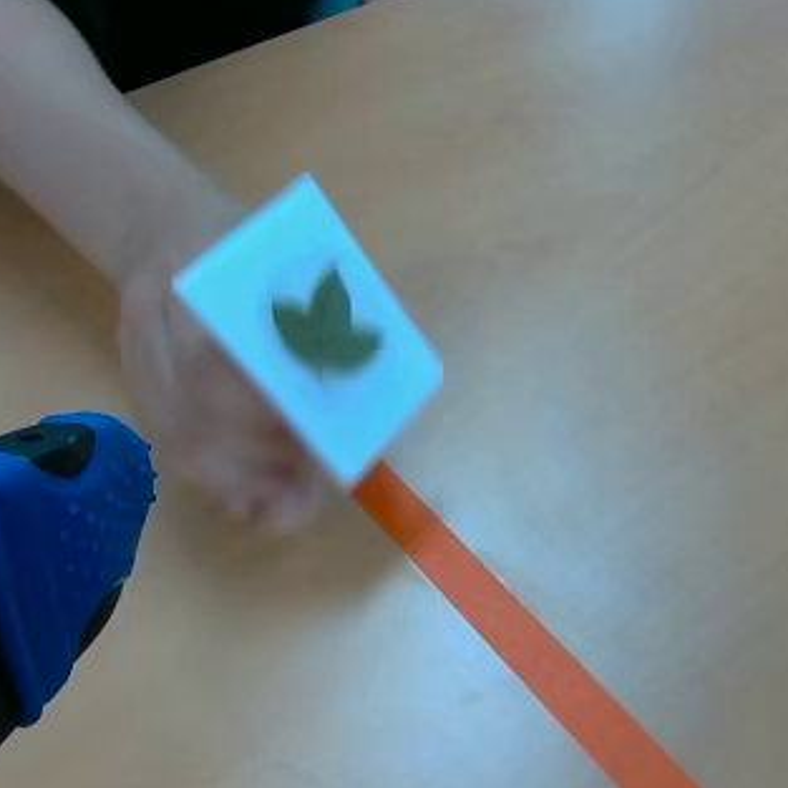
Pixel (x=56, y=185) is 3 in above the work surface.
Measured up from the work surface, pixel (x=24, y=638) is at 9 in.
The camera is 12 in above the work surface.
